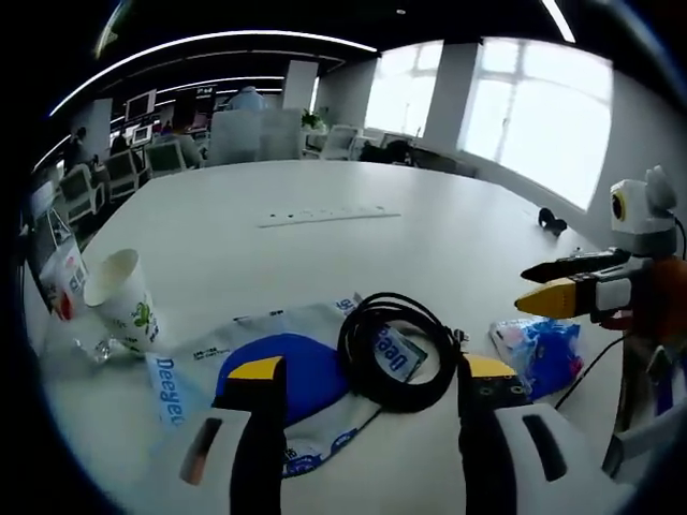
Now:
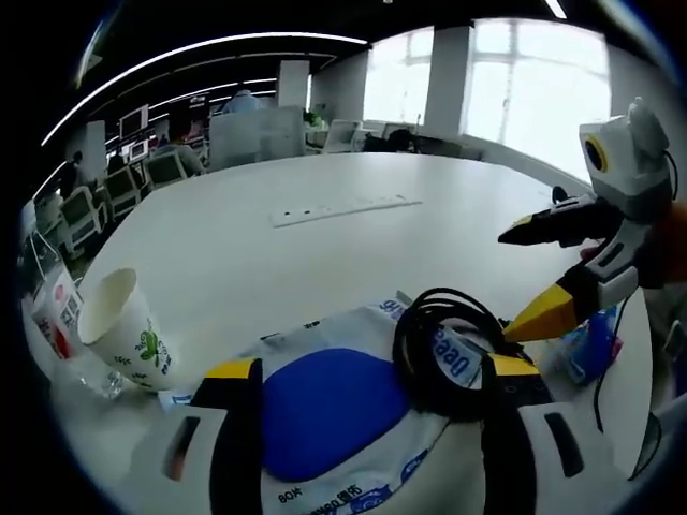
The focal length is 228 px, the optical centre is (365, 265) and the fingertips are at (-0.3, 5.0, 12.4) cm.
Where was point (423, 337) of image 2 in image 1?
[366, 333]
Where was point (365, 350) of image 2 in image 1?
[316, 338]
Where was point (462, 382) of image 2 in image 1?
[398, 376]
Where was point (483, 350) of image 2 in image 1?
[422, 351]
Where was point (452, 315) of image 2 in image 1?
[399, 318]
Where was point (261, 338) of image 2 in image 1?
[234, 319]
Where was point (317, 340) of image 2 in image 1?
[277, 326]
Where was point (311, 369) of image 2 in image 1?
[269, 349]
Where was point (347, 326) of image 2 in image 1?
[304, 317]
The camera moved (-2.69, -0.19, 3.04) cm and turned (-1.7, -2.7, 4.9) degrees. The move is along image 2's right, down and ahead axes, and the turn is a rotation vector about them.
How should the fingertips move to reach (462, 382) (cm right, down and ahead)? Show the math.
Match in image 1: (398, 376)
Lens distortion: too large to triangulate
Estimated depth: about 13.5 cm
Right of the camera: about 6.8 cm
Down from the camera: about 8.3 cm
Offset = (right, down, depth) - fingertips = (6.8, 8.3, 13.5) - (-0.3, 5.0, 12.4) = (7.1, 3.3, 1.1) cm
Between the fingers? no
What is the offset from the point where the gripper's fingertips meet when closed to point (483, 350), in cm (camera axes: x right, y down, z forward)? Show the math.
Match in image 1: (422, 351)
Lens distortion: too large to triangulate
Estimated depth: about 14.6 cm
Right of the camera: about 8.9 cm
Down from the camera: about 6.4 cm
Offset = (right, down, depth) - fingertips = (8.9, 6.4, 14.6) - (-0.3, 5.0, 12.4) = (9.2, 1.4, 2.2) cm
Between the fingers? no
